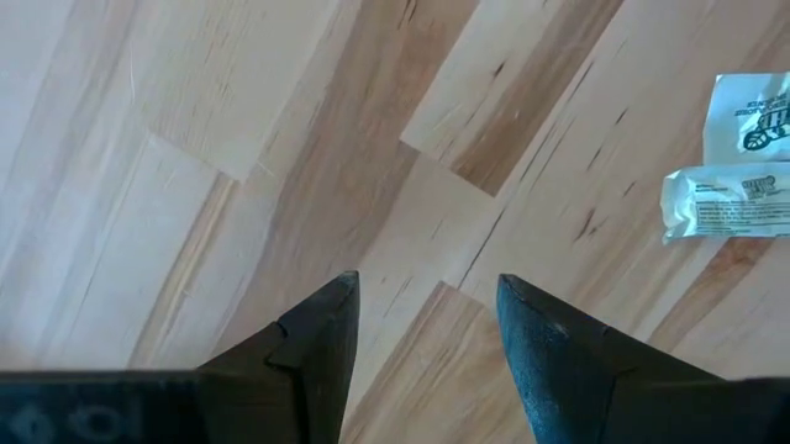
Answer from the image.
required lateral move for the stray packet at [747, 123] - Right.
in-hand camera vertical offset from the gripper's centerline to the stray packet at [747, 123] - Up: 4 cm.
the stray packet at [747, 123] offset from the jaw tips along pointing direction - 5 cm.
